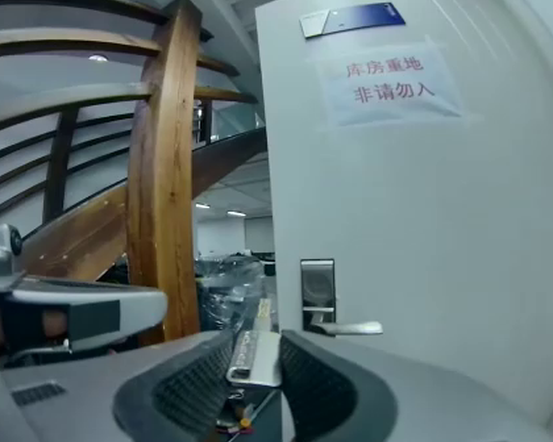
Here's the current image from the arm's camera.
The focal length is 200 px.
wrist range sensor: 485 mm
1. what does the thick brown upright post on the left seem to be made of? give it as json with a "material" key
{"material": "wood"}
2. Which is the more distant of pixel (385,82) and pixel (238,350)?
Pixel (385,82)
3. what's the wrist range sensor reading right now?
the wrist range sensor reads 485 mm.
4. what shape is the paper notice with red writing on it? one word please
rectangular
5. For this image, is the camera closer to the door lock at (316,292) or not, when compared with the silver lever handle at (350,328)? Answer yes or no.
No
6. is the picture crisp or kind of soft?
it's kind of soft, with fine details looking a bit blurry.
